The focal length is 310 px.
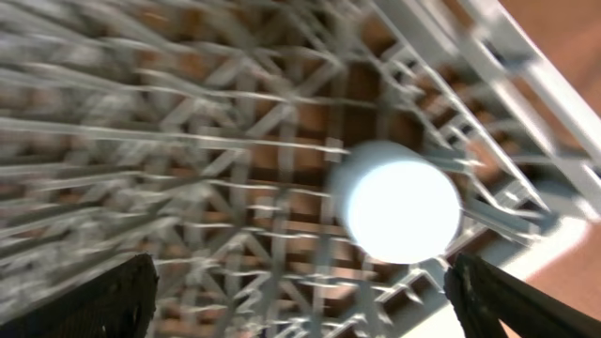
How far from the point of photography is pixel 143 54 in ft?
0.859

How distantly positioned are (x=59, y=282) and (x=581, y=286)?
416mm

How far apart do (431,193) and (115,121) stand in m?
0.259

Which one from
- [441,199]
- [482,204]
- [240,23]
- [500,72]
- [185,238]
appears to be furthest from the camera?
[185,238]

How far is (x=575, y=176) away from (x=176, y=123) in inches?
11.31

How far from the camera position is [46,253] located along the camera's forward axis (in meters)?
0.284

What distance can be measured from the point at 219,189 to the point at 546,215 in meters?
0.260

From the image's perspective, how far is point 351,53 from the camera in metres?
0.239

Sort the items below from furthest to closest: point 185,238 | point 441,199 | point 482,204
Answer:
point 185,238 → point 482,204 → point 441,199

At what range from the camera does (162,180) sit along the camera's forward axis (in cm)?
26.8

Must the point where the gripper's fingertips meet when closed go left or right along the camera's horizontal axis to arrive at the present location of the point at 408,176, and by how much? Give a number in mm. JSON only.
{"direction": "right", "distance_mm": 55}

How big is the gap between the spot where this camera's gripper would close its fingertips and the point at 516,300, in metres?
0.057

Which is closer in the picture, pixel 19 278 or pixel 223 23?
pixel 223 23

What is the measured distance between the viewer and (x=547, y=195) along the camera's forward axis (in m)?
0.222

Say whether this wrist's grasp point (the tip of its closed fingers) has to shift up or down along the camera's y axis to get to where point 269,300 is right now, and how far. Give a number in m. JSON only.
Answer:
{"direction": "down", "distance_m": 0.072}

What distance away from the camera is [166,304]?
283 mm

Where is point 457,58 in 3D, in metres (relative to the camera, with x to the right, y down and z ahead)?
(0.112, -0.076, 0.211)

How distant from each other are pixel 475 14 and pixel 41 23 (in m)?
0.343

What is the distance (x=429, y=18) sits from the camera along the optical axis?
7.49 inches

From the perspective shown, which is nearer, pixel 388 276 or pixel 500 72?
pixel 500 72

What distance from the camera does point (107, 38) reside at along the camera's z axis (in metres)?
0.262

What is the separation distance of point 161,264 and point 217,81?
0.169m

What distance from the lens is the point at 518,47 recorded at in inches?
6.18

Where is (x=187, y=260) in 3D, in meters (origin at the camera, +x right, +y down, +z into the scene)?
(-0.097, 0.082, 0.268)

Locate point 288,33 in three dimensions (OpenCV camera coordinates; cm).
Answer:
(-0.7, -10.7, 24.3)

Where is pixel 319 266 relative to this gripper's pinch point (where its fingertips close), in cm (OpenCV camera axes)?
(1.9, 5.0, 16.7)

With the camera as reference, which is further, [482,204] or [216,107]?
[216,107]
